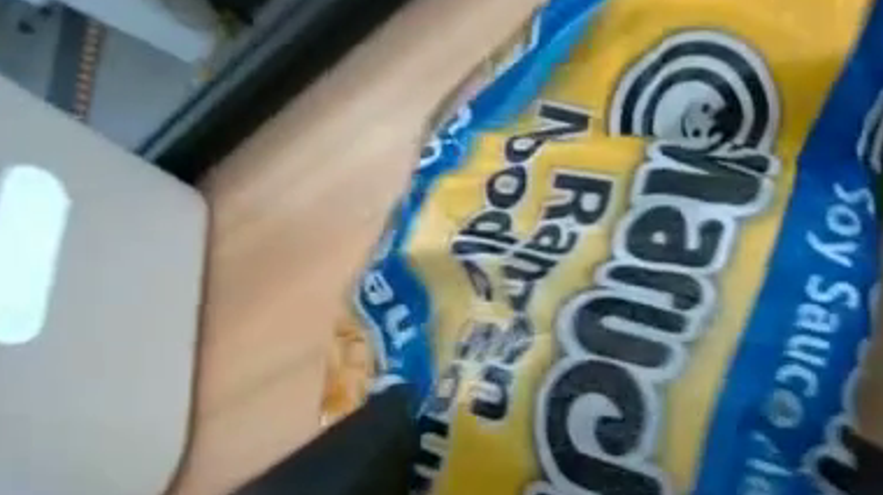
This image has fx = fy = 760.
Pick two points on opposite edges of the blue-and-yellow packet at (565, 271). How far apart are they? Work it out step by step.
Actual size ≈ 5.9 cm
Edge pixels: (382, 242), (869, 320)
Apparent size = √((869 - 382)² + (320 - 242)²) = 493 px
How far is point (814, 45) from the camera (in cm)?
8.3
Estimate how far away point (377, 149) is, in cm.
23.5
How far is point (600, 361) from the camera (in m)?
0.076
